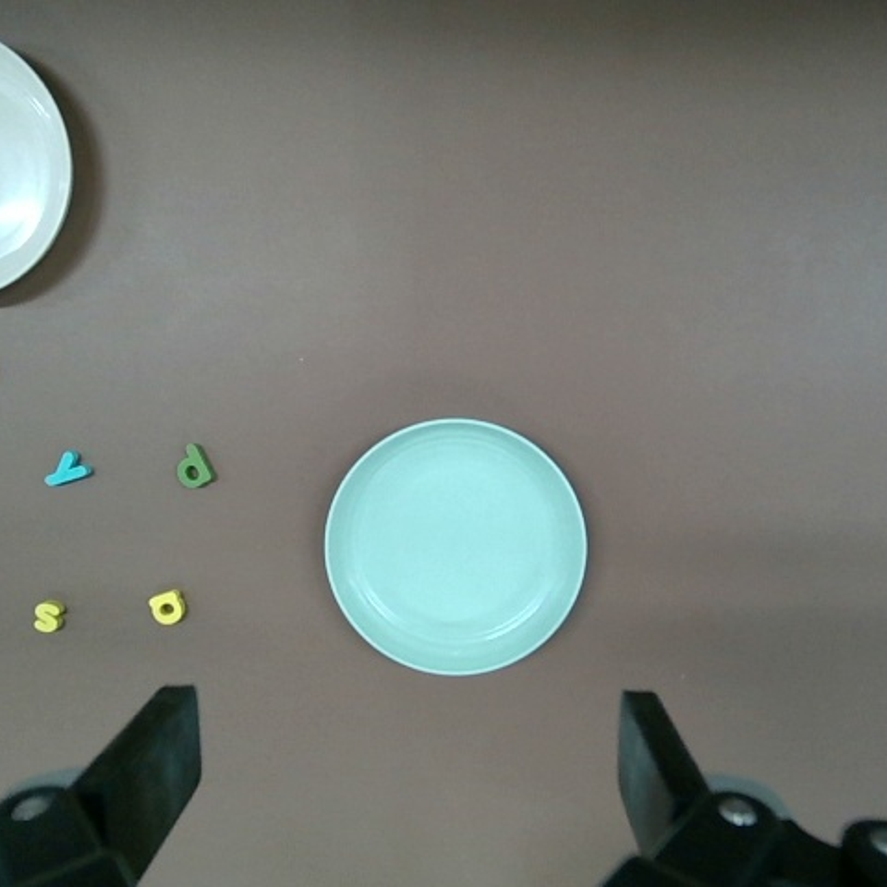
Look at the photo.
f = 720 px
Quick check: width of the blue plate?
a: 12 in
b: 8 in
b
